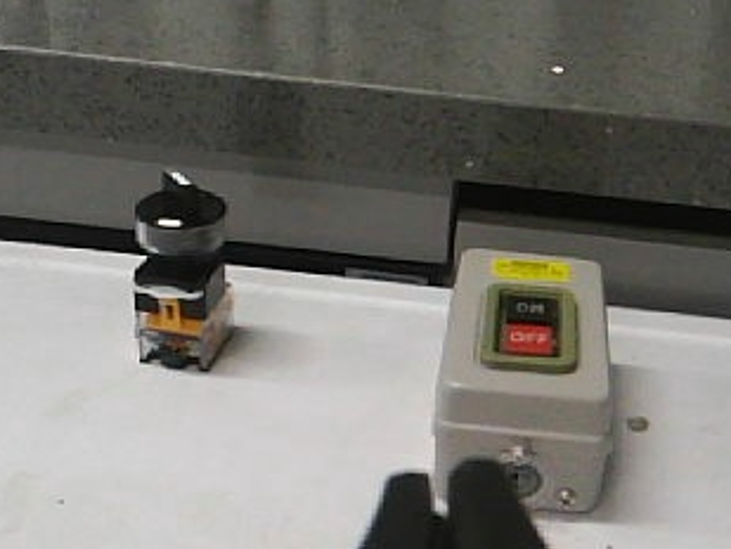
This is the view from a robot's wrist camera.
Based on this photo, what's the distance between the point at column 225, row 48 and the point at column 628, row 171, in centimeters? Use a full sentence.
The point at column 628, row 171 lies at a distance from the point at column 225, row 48 of about 18.8 centimeters.
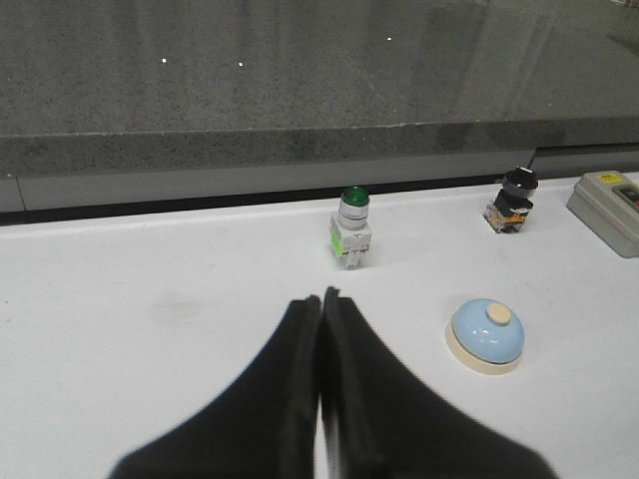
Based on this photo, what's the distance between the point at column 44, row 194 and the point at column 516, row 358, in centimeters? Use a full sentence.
The point at column 516, row 358 lies at a distance from the point at column 44, row 194 of about 44.2 centimeters.
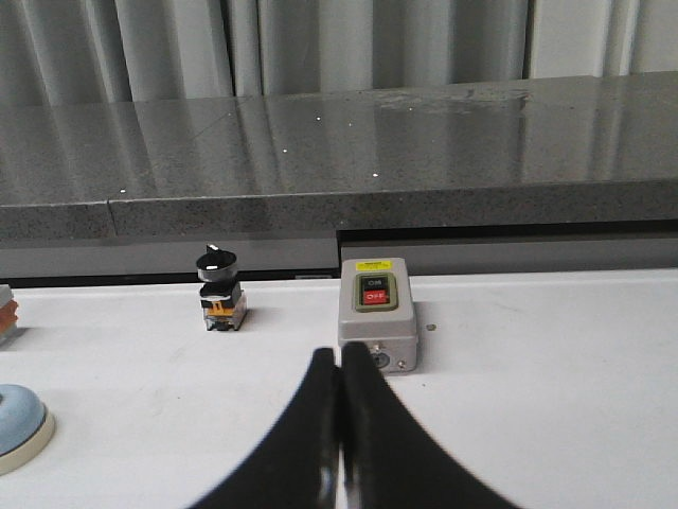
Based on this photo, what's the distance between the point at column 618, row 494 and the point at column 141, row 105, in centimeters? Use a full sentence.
The point at column 141, row 105 lies at a distance from the point at column 618, row 494 of about 99.8 centimeters.
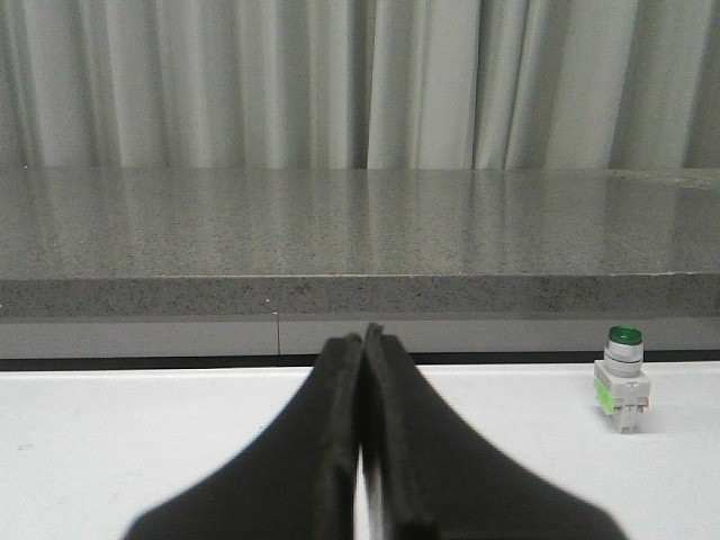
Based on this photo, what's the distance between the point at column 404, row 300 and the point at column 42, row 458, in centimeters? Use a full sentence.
The point at column 42, row 458 lies at a distance from the point at column 404, row 300 of about 31.6 centimeters.
